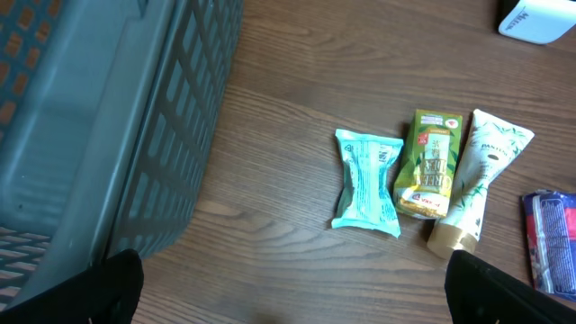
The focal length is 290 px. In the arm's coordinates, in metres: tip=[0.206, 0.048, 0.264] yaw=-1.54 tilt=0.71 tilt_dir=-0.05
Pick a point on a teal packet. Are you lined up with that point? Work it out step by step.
Teal packet: at (369, 151)
Spot straight below the gripper: (272, 245)
Gap right in the image ≈ 0.118 m
Gap up in the image ≈ 0.115 m
Image right, in the arm's axes = (cos(yaw), sin(yaw)) = (cos(-1.54), sin(-1.54)) = (0.031, -1.000)
Image up, in the arm's axes = (-sin(yaw), cos(yaw)) = (1.000, 0.031)
Move = gap right * image right + gap up * image up = 0.118 * (0.031, -1.000) + 0.115 * (1.000, 0.031) = (0.119, -0.114) m
New position = tip + move = (0.206, 0.048) + (0.119, -0.114) = (0.325, -0.066) m
Length of the move = sqrt(0.119^2 + (-0.114)^2) = 0.165 m
Lined up (within 0.02 m)? 0.165 >= 0.02, so no
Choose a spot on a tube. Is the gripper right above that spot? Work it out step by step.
Tube: at (499, 139)
Spot straight below the gripper: (272, 245)
Gap right in the image ≈ 0.285 m
Gap up in the image ≈ 0.133 m
Image right, in the arm's axes = (cos(yaw), sin(yaw)) = (cos(-1.54), sin(-1.54)) = (0.031, -1.000)
Image up, in the arm's axes = (-sin(yaw), cos(yaw)) = (1.000, 0.031)
Move = gap right * image right + gap up * image up = 0.285 * (0.031, -1.000) + 0.133 * (1.000, 0.031) = (0.142, -0.281) m
New position = tip + move = (0.206, 0.048) + (0.142, -0.281) = (0.348, -0.233) m
Length of the move = sqrt(0.142^2 + (-0.281)^2) = 0.315 m
Lined up (within 0.02 m)? 0.315 >= 0.02, so no
